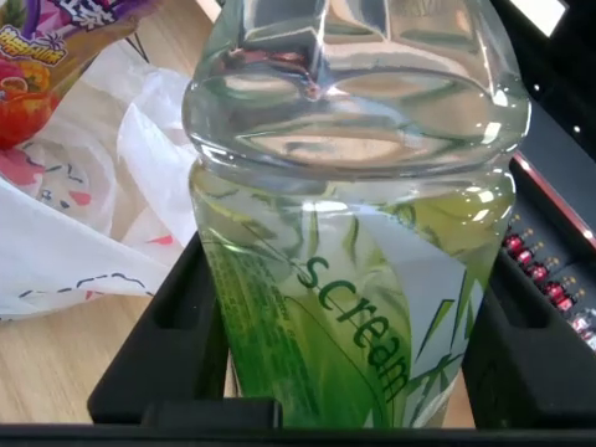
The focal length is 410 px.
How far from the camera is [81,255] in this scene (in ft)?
0.668

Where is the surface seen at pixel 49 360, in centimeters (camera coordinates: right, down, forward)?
(-13.0, 7.2, 21.7)

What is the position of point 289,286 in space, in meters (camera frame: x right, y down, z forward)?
(-0.001, 0.012, 0.075)

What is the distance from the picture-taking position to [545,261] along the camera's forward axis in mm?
1715

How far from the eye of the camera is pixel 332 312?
75 mm

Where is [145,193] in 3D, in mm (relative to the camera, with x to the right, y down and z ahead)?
(-105, -21, 285)

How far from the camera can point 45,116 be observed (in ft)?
0.965

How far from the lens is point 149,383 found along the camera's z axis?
68 millimetres

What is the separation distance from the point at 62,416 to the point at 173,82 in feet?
0.715

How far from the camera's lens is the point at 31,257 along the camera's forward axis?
7.53 inches

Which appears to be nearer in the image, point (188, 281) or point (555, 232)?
point (188, 281)

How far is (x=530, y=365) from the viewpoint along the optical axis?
7.0 cm

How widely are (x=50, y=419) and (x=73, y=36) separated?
0.220m

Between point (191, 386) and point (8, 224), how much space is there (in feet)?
0.532

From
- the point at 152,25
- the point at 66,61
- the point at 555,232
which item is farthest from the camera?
the point at 555,232

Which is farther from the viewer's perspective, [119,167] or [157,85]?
[119,167]

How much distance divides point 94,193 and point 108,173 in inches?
1.07

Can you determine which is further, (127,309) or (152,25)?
(152,25)

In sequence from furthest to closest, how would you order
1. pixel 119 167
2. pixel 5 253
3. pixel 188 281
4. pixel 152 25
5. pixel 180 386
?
1. pixel 152 25
2. pixel 119 167
3. pixel 5 253
4. pixel 188 281
5. pixel 180 386

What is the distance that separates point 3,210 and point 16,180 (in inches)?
4.69

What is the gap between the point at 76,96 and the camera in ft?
1.200

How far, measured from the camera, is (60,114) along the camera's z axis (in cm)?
34.4

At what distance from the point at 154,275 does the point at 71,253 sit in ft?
0.147
